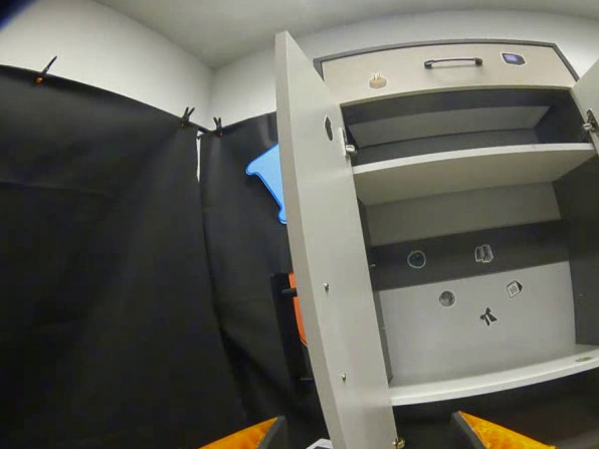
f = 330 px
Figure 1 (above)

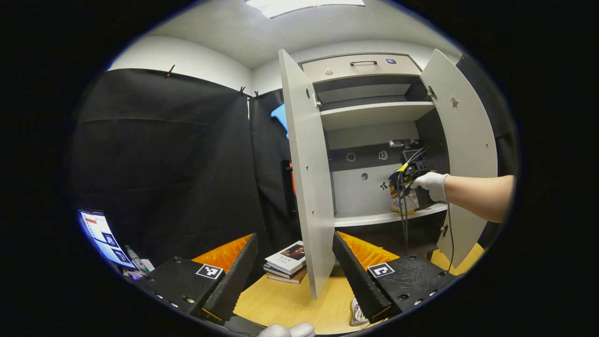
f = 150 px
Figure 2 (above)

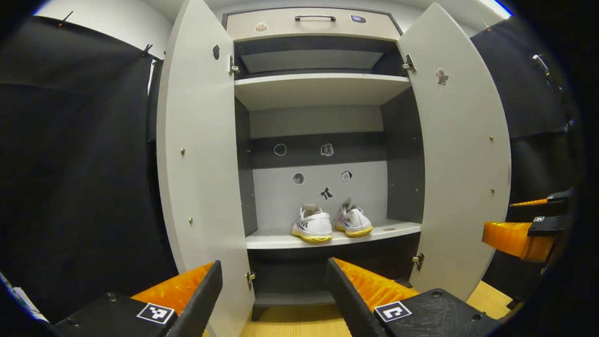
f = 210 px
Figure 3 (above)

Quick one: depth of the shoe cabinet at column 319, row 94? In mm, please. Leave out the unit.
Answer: 566
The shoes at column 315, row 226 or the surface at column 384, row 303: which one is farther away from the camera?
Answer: shoes at column 315, row 226
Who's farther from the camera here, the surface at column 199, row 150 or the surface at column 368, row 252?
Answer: surface at column 368, row 252
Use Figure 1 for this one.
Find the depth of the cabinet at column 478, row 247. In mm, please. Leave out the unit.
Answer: 646
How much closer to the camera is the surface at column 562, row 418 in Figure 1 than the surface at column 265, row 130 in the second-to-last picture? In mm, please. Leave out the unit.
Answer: 705
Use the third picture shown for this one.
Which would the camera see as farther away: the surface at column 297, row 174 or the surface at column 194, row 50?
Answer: surface at column 297, row 174
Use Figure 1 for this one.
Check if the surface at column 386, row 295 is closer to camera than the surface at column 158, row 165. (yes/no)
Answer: yes
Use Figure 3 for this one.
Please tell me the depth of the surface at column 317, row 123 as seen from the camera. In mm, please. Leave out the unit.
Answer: 694
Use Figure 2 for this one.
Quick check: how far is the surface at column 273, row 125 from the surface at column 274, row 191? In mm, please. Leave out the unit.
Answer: 550
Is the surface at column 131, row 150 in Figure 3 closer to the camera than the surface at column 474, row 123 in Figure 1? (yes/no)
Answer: no
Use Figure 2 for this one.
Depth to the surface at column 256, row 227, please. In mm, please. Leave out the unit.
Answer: 983
